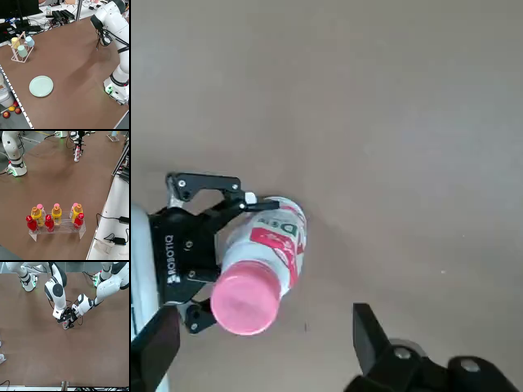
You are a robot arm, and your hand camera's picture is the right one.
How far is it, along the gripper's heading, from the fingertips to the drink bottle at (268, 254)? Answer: 0.053m along the approach axis.
